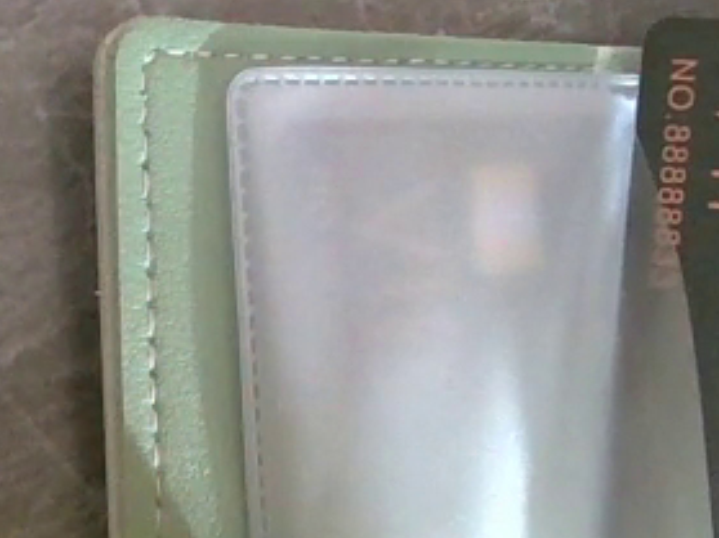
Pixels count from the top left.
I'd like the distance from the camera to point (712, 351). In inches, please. approximately 4.5 in
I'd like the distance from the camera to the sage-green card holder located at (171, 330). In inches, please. approximately 3.6 in
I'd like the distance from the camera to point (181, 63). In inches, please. approximately 3.7 in
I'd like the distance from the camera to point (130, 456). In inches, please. approximately 3.5 in
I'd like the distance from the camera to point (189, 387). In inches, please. approximately 3.6 in
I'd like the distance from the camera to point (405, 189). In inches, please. approximately 4.0 in
